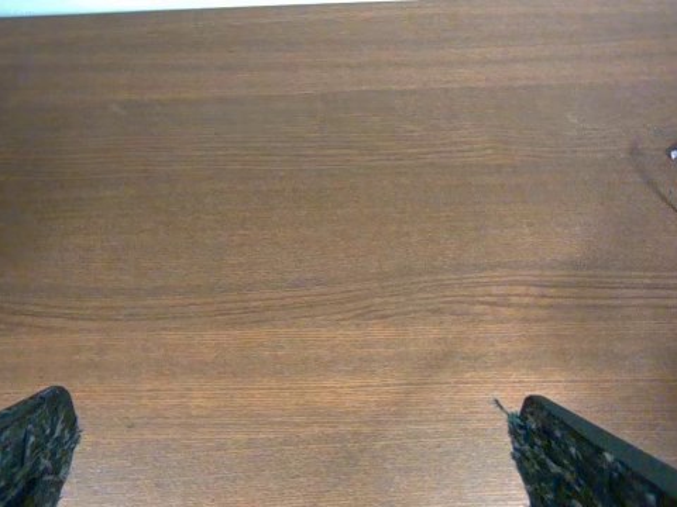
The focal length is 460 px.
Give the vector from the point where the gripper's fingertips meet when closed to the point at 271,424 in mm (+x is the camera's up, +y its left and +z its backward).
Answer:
(-117, 51, -304)

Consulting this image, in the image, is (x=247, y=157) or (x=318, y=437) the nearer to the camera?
(x=318, y=437)

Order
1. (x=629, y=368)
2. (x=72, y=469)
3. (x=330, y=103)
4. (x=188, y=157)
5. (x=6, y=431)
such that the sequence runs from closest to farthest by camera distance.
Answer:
(x=6, y=431) < (x=72, y=469) < (x=629, y=368) < (x=188, y=157) < (x=330, y=103)

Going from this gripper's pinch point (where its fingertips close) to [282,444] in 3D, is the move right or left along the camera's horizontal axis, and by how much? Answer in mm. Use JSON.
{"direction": "left", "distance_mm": 41}

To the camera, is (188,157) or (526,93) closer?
(188,157)

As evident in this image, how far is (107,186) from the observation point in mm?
478

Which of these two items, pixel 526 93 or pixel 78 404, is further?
pixel 526 93

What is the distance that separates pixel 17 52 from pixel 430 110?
516 mm

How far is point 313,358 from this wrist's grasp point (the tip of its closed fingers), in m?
0.334

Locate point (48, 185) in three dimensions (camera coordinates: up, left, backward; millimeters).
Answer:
(75, 316, -475)

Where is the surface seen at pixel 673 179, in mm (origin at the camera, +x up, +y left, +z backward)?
(80, -360, -516)

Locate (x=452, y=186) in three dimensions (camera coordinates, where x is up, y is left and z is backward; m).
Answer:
(0.072, -0.120, -0.499)

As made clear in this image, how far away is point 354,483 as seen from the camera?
1.265 feet

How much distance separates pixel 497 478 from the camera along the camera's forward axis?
1.293 feet

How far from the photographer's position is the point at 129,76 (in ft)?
1.758

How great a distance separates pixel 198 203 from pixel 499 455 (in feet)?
1.225

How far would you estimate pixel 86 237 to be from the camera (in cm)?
45.5

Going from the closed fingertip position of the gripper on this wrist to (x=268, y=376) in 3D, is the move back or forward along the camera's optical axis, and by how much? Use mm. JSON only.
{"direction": "forward", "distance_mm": 319}

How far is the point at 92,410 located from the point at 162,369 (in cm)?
7.0

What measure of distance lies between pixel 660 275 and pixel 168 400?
1.604 ft

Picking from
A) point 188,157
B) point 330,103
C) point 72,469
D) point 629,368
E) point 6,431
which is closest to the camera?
point 6,431

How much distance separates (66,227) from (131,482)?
10.27 inches

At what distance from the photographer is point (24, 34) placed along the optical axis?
55.5cm

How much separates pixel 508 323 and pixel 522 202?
0.443 feet

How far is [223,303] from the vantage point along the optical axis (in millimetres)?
437

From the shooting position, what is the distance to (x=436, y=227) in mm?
480

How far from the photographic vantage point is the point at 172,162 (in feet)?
1.620
